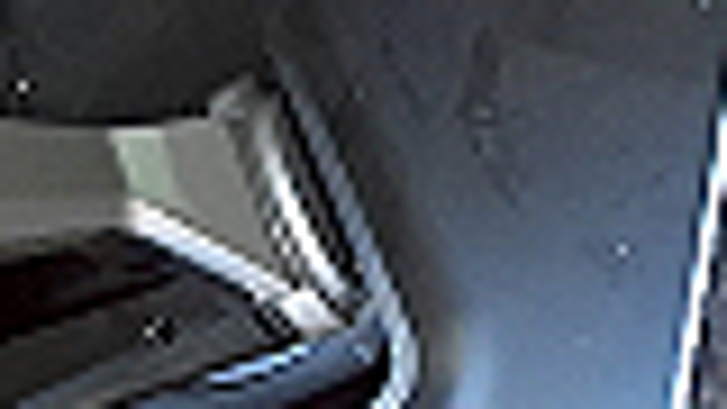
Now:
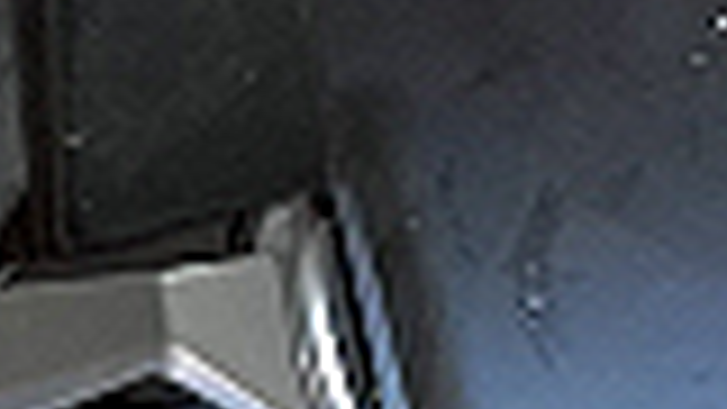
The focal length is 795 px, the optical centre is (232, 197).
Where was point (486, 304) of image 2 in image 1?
[443, 156]
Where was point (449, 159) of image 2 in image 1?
[386, 23]
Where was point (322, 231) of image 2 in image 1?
[274, 109]
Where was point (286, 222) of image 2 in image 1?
[235, 102]
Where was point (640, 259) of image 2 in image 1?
[581, 80]
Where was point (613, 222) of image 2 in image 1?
[550, 51]
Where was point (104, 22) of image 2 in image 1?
out of view
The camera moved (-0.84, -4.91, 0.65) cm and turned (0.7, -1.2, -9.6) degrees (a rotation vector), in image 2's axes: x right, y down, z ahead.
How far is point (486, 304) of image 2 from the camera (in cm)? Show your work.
Same point in image 1: (443, 156)
Lens distortion: small
Without the rotation = (443, 156) rotated by (-0.7, 1.2, 9.6) degrees = (464, 203)
Shift in y = 203 − 304 = -101 px
Pixels from centre = 203 − 197 = 6 px
Depth = (focal length × move down − pixels from centre × move ahead) ÷ shift = (795 × (-4.91) − 6 × 0.65) ÷ (-101) = (-3903.45 − 3.9) ÷ (-101) = -3907.35 ÷ (-101) = 38.7 cm
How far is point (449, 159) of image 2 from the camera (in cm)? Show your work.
Same point in image 1: (386, 23)
Lens distortion: small
Without the rotation = (386, 23) rotated by (-0.7, 1.2, 9.6) degrees = (429, 62)
Shift in y = 62 − 159 = -97 px
Pixels from centre = 62 − 197 = -135 px
Depth = (focal length × move down − pixels from centre × move ahead) ÷ shift = (795 × (-4.91) − (-135) × 0.65) ÷ (-97) = (-3903.45 − (-87.75)) ÷ (-97) = -3815.7 ÷ (-97) = 39.3 cm
